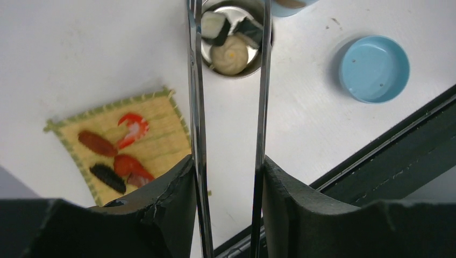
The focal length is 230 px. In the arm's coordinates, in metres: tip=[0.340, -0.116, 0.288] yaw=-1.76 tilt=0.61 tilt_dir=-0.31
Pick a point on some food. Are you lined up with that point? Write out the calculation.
Food: pixel (228, 55)
Going straight down, the gripper lands at: (218, 101)
Error right in the picture ≈ 0.015 m
Error up in the picture ≈ 0.075 m
Picture right, in the arm's axes = (cos(yaw), sin(yaw)) = (cos(-1.76), sin(-1.76)) = (-0.188, -0.982)
Picture up, in the arm's axes = (-sin(yaw), cos(yaw)) = (0.982, -0.188)
Move = error right × picture right + error up × picture up = 0.015 × (-0.188, -0.982) + 0.075 × (0.982, -0.188) = (0.071, -0.029) m
Goal = tip + move = (0.340, -0.116) + (0.071, -0.029) = (0.411, -0.145) m
Distance to move = √(0.071² + (-0.029)²) = 0.077 m
Lined up (within 0.02 m)? 0.077 ≥ 0.02, so no
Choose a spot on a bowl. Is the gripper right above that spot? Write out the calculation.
Bowl: pixel (374, 72)
Going straight down, the gripper lands at: (218, 101)
Error right in the picture ≈ 0.269 m
Error up in the picture ≈ 0.050 m
Picture right, in the arm's axes = (cos(yaw), sin(yaw)) = (cos(-1.76), sin(-1.76)) = (-0.188, -0.982)
Picture up, in the arm's axes = (-sin(yaw), cos(yaw)) = (0.982, -0.188)
Move = error right × picture right + error up × picture up = 0.269 × (-0.188, -0.982) + 0.050 × (0.982, -0.188) = (-0.001, -0.274) m
Goal = tip + move = (0.340, -0.116) + (-0.001, -0.274) = (0.339, -0.390) m
Distance to move = √((-0.001)² + (-0.274)²) = 0.274 m
Lined up (within 0.02 m)? 0.274 ≥ 0.02, so no
